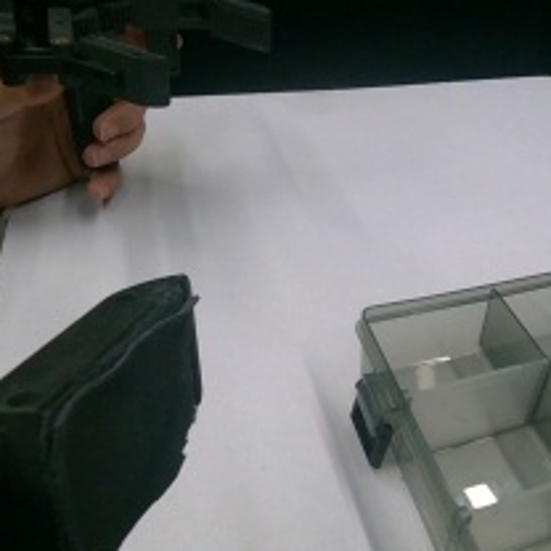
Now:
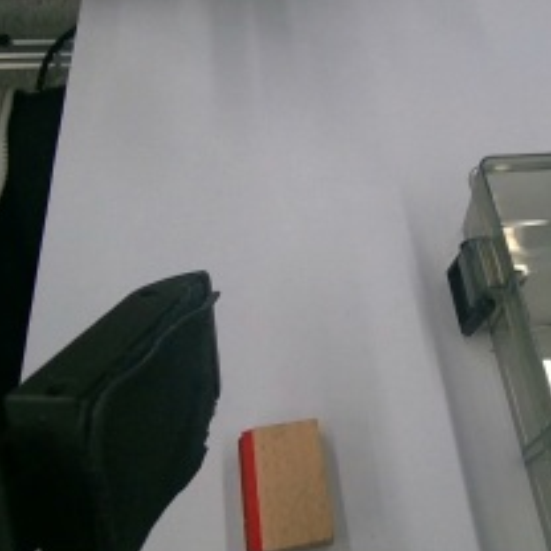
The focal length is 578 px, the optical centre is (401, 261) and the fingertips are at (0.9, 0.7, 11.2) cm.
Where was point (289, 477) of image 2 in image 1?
out of view
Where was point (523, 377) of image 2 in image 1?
[424, 485]
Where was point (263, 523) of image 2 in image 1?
out of view
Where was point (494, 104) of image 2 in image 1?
[375, 276]
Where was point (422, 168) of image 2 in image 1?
[319, 334]
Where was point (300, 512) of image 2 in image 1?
out of view
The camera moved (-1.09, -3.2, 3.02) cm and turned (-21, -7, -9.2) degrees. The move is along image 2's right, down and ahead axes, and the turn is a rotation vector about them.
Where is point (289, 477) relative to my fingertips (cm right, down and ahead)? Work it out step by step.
Same point in image 1: out of view, so can't triangulate
Depth by eye: about 17.0 cm
Right of the camera = (x - centre x) * depth / focal length = (289 - 401) * 17.0 / 578 = -3.3 cm
Down from the camera = (y - centre y) * depth / focal length = (477 - 261) * 17.0 / 578 = 6.4 cm
From the fingertips = (right, down, depth) - fingertips = (-3.3, 6.4, 17.0) - (0.9, 0.7, 11.2) = (-4.2, 5.7, 5.8) cm
Between the fingers? no
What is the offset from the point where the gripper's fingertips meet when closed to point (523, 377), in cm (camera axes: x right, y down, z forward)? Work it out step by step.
Same point in image 1: (424, 485)
Lens distortion: small
Without the rotation = (424, 485) rotated by (21, 7, 9.2) degrees = (474, 271)
Disparity in y = 271 - 377 = -106 px
Pixels from centre = 271 - 261 = 10 px
Depth = (focal length * move down - pixels from centre * move ahead) / disparity = (578 * (-3.2) - 10 * 3.02) / (-106) = (-1849.6 - 30.2) / (-106) = -1879.8 / (-106) = 17.7 cm
Right of the camera = (x - centre x) * depth / focal length = (523 - 401) * 17.7 / 578 = 3.7 cm
Down from the camera = (y - centre y) * depth / focal length = (377 - 261) * 17.7 / 578 = 3.6 cm
From the fingertips = (right, down, depth) - fingertips = (3.7, 3.6, 17.7) - (0.9, 0.7, 11.2) = (2.8, 2.9, 6.5) cm
Between the fingers? no
